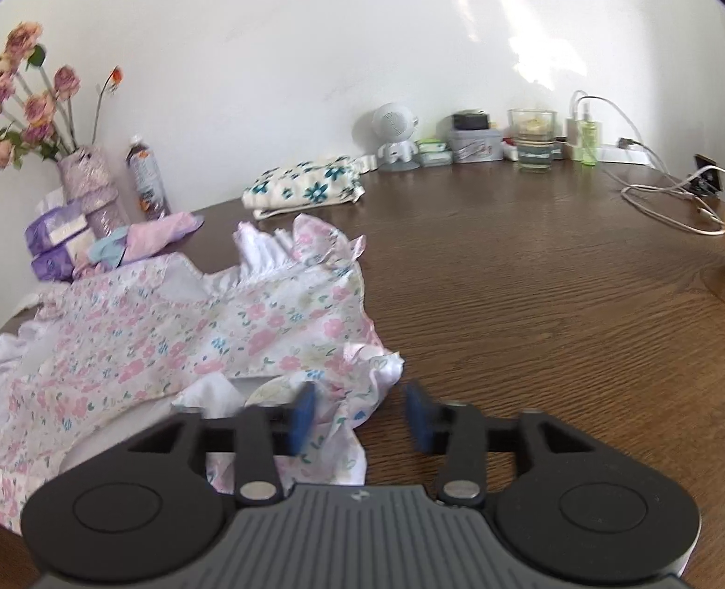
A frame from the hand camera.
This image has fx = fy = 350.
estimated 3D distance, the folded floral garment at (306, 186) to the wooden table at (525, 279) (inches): 13
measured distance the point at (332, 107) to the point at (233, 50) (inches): 10
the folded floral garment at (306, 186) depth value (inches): 19
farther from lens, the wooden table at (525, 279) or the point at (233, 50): point at (233, 50)
